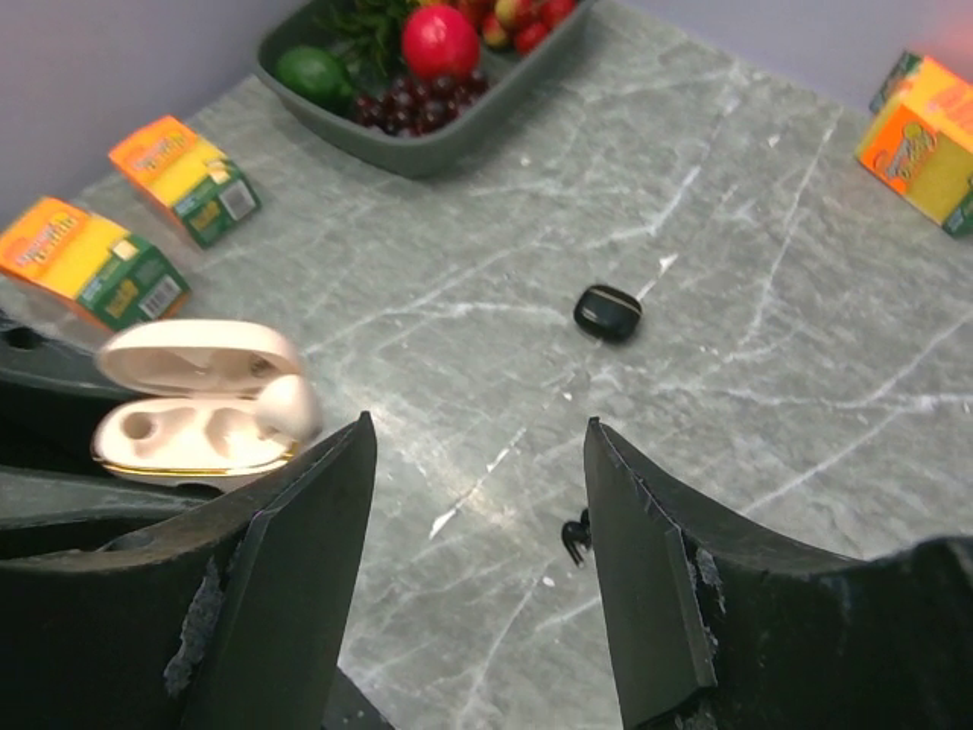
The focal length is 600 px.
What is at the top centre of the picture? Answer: It is a grey container of fruit.
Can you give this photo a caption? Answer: Dark gripper fingers reach over a grey marbled surface with small cases, cartons and fruit.
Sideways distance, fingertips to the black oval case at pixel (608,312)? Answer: 9.4 centimetres right
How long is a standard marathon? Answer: About 42.2 kilometres.
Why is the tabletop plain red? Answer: It isn't; it's grey with white streaks.
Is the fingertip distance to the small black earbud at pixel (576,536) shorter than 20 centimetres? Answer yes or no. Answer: no
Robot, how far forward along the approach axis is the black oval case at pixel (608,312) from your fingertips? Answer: 26.3 centimetres
